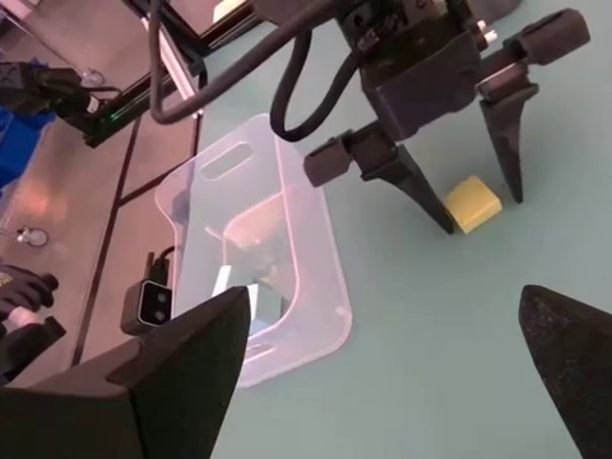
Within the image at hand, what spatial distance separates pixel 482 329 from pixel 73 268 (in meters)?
2.382

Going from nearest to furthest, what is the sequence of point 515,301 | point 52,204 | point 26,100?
point 515,301 → point 26,100 → point 52,204

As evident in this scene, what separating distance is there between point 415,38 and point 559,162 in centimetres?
13.9

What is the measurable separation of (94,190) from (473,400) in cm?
268.6

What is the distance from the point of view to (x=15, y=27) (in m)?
3.182

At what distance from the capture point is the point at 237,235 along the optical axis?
16.76 inches

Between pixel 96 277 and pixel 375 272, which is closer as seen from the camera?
pixel 375 272

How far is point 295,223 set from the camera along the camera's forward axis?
0.924ft

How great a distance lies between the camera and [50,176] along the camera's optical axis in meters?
2.907

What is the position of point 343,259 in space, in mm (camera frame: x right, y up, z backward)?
(31, -24, -334)

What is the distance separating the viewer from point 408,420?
0.248 m

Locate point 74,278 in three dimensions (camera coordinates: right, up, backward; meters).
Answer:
(-1.156, -0.247, -2.174)

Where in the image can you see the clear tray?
(268, 249)

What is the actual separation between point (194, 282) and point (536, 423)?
310mm

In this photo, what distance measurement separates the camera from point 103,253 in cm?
213.6

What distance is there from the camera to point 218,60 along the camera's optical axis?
629 millimetres

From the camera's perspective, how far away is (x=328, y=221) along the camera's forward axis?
14.18 inches

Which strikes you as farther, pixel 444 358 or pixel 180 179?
pixel 180 179
